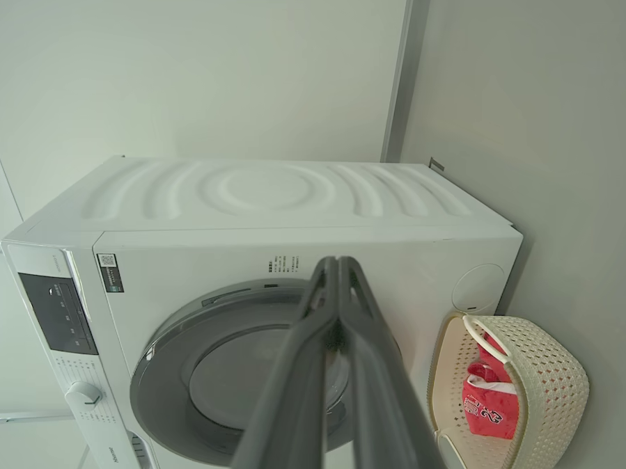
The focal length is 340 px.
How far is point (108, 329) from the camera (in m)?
0.487
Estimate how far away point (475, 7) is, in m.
0.680
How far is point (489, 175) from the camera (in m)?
0.652
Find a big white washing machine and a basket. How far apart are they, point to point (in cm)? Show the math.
Big white washing machine: at (163, 259), depth ~ 45.1 cm
Basket: at (488, 461), depth ~ 57.4 cm
Offset in the image plane ~ 60.9 cm
Depth offset = 57.4 - 45.1 = 12.3 cm
Distance = sqrt(offset in the image plane**2 + depth offset**2) = sqrt(60.9**2 + 12.3**2) = 62.1 cm
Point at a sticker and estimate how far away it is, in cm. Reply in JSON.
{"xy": [107, 261], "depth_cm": 43.8}
